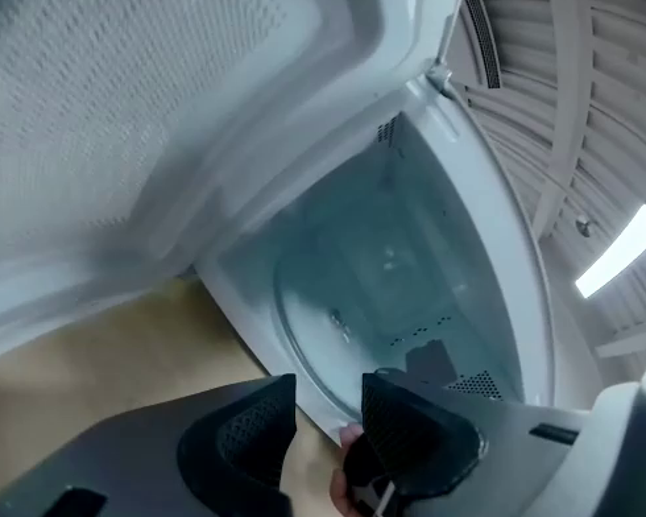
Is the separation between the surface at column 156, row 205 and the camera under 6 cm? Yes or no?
no
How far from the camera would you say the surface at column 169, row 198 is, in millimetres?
approximately 84 mm
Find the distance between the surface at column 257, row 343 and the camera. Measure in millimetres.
approximately 160 mm
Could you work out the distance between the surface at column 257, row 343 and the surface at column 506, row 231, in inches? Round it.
approximately 8 in
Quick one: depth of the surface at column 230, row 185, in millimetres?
approximately 102 mm
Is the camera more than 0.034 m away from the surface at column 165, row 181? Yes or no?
yes
